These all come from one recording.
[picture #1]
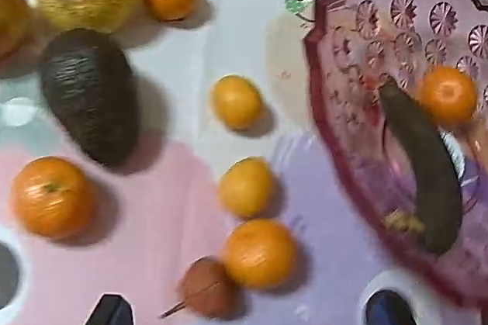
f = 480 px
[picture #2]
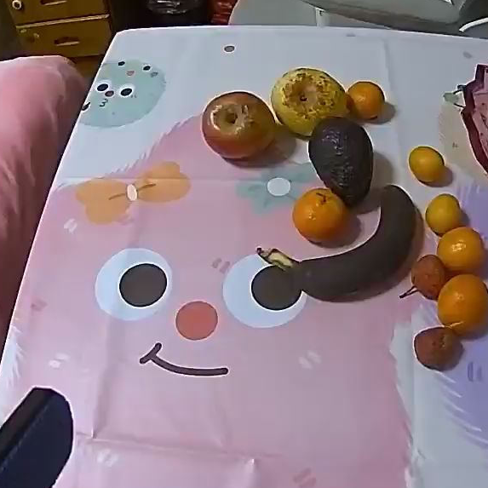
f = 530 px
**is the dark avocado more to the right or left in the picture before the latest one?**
left

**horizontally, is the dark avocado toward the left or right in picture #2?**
right

